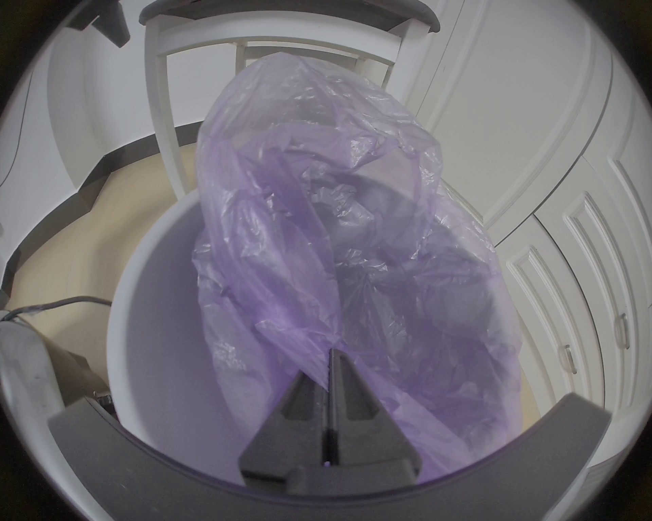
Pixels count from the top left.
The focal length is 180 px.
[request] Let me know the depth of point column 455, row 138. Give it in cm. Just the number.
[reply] 32.9
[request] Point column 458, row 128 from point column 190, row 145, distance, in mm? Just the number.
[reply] 988
